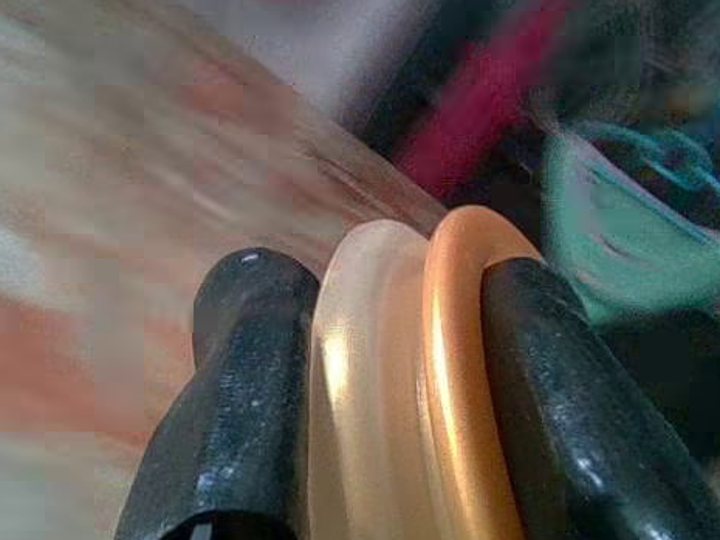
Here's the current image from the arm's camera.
(1) Looking at this photo, what's the depth of the spot at x=70, y=369, in mm? No need to be exact.
Solution: Approximately 227 millimeters.
(2) farther from camera: the spot at x=89, y=316 or the spot at x=264, y=144?
Solution: The spot at x=264, y=144.
(3) how far is it the spot at x=89, y=316 to the spot at x=579, y=5
(Unit: mm) No need to be exact.
Solution: Roughly 791 millimeters in a straight line.
